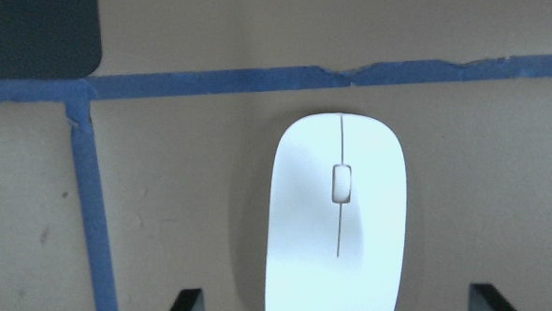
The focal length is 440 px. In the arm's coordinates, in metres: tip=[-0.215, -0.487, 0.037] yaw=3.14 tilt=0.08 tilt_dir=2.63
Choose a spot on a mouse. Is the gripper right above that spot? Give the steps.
Mouse: at (337, 256)
Spot straight below the gripper: (321, 253)
Gap right in the picture ≈ 0.007 m
Gap up in the picture ≈ -0.001 m
Picture right, in the arm's axes = (cos(yaw), sin(yaw)) = (cos(3.14), sin(3.14)) = (-1.000, 0.002)
Picture up, in the arm's axes = (-sin(yaw), cos(yaw)) = (-0.002, -1.000)
Move = gap right · picture right + gap up · picture up = 0.007 · (-1.000, 0.002) + (-0.001) · (-0.002, -1.000) = (-0.007, 0.001) m
Goal = tip + move = (-0.215, -0.487) + (-0.007, 0.001) = (-0.222, -0.486) m
Length of the move = √((-0.007)² + 0.001²) = 0.007 m
Lined up (within 0.02 m)? 0.007 < 0.02, so yes
